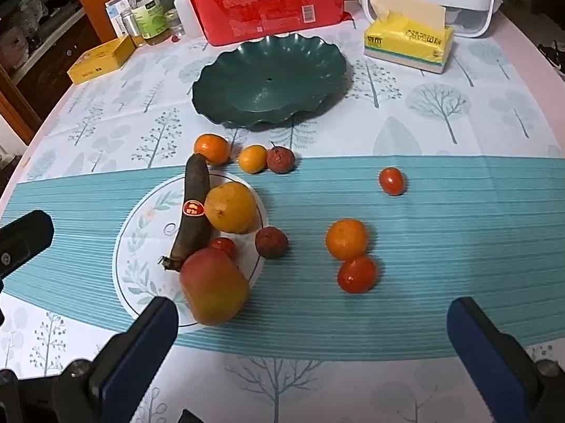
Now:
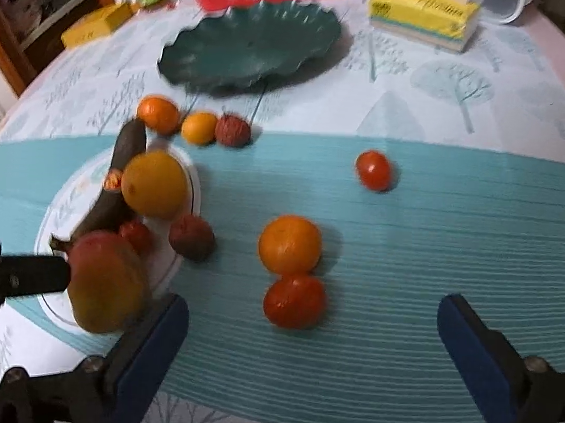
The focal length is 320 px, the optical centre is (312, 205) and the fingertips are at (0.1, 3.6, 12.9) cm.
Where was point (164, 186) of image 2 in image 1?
[243, 208]
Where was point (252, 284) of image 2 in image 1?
[319, 269]
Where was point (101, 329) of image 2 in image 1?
[218, 321]
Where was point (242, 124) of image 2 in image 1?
[289, 154]
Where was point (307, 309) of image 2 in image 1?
[367, 279]
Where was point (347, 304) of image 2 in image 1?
[390, 272]
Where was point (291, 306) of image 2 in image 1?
[357, 278]
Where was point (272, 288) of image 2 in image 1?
[341, 268]
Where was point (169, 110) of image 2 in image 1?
[223, 145]
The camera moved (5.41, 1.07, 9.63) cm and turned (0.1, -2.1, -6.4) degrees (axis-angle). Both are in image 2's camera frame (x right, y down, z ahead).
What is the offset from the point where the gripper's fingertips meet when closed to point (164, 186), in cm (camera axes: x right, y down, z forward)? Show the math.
Match in image 1: (243, 208)
Lens distortion: too large to triangulate
Depth by eye ≈ 21.8 cm
Right of the camera ≈ -11.0 cm
Down from the camera ≈ -1.4 cm
From the fingertips = (right, down, depth) - fingertips = (-11.0, -1.4, 21.8) - (0.1, 3.6, 12.9) = (-11.1, -5.0, 8.9) cm
Between the fingers? no
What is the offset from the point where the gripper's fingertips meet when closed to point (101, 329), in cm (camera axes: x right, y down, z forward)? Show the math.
Match in image 1: (218, 321)
Lens distortion: too large to triangulate
Depth by eye ≈ 15.9 cm
Right of the camera ≈ -13.4 cm
Down from the camera ≈ 7.8 cm
From the fingertips = (right, down, depth) - fingertips = (-13.4, 7.8, 15.9) - (0.1, 3.6, 12.9) = (-13.5, 4.2, 3.0) cm
Between the fingers? no
